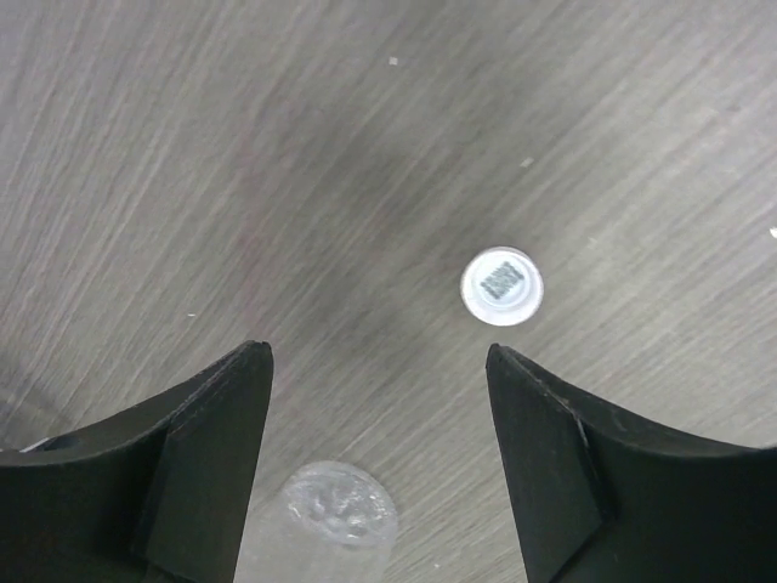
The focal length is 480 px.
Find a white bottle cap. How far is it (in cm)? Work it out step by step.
Pixel: (503, 288)
Edge pixels: (474, 259), (531, 316)
Span in the image = √((531 - 474)² + (316 - 259)²) = 81 px
Real span ≈ 3.3 cm
Depth = focal length · real span / span in the image = 480 · 3.3 / 81 = 19.6 cm
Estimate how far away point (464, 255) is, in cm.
19.8
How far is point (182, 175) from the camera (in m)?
0.218
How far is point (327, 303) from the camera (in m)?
0.220
